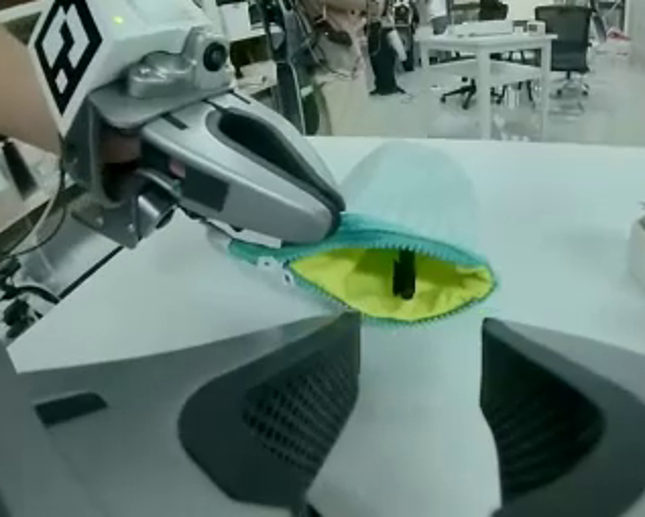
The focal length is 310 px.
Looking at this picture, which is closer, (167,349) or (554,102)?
(167,349)

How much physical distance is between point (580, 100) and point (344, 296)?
3401mm

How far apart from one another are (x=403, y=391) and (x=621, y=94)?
12.670 feet

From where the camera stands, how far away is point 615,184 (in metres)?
0.233

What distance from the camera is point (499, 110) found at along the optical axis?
2333 mm

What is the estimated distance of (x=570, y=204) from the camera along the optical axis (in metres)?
0.239

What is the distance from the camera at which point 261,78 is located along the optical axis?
2211 millimetres

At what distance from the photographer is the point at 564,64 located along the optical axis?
1656mm

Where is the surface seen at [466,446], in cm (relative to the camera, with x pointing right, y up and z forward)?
(6.8, -10.4, 14.8)

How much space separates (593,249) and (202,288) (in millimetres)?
351

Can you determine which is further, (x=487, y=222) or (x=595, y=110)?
(x=595, y=110)

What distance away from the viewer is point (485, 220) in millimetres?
264

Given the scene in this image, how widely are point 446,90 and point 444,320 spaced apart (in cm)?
337.6

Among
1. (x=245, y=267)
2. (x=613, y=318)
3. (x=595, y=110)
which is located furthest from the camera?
(x=595, y=110)

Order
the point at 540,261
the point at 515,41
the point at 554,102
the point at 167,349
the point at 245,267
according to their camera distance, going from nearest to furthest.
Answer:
1. the point at 540,261
2. the point at 167,349
3. the point at 245,267
4. the point at 515,41
5. the point at 554,102

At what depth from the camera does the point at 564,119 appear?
184.5cm

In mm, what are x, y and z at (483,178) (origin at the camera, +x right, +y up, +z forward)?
(182, 88, 313)

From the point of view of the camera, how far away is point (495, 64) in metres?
1.461

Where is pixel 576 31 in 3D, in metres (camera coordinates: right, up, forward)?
(1.945, 1.742, 1.439)

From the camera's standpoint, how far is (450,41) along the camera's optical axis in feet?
4.270

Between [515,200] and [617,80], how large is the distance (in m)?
4.411

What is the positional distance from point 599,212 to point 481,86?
142.6 centimetres
